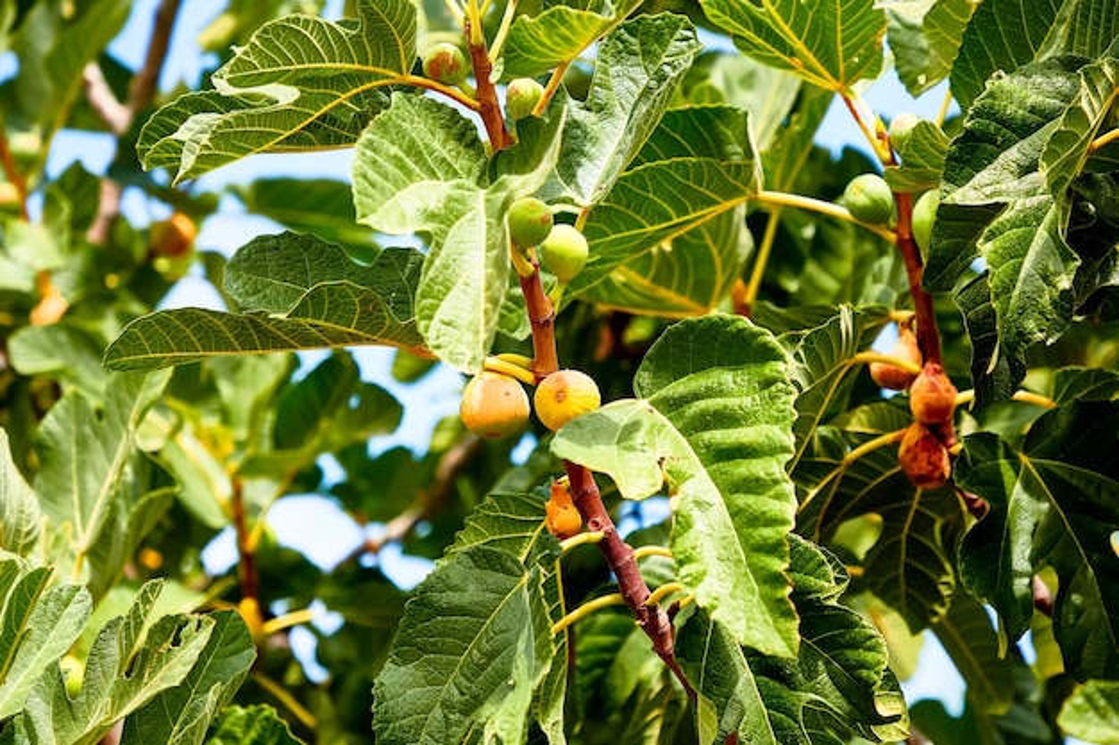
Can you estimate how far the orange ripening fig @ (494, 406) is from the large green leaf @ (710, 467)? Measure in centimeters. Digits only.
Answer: 13.1
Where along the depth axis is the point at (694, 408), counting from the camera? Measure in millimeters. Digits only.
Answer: 1098
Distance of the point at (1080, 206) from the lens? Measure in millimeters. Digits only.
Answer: 1232
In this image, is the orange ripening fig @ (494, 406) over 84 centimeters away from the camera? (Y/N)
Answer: Y
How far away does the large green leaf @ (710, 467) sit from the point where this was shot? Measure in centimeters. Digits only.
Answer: 106.7
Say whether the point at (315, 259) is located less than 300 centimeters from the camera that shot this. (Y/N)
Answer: Y
